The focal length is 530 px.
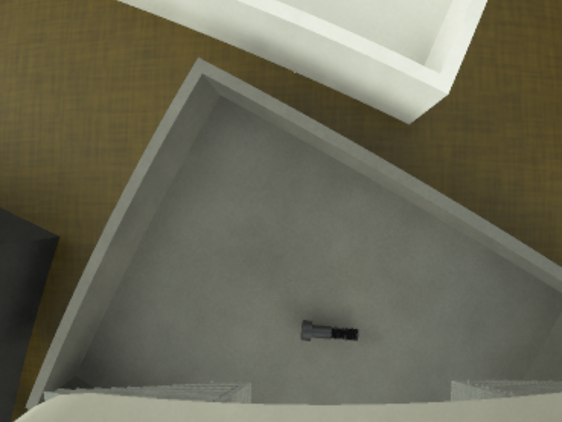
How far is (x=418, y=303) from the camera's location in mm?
193

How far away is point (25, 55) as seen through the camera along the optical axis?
20.3 cm

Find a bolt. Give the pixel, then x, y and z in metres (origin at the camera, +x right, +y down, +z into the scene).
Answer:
[326, 332], at (0.016, 0.045, 0.189)

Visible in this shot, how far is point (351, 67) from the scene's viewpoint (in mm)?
157

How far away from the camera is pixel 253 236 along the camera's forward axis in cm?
19.6

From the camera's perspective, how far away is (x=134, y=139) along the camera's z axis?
0.660ft

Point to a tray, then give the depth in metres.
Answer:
[317,250], 0.195 metres
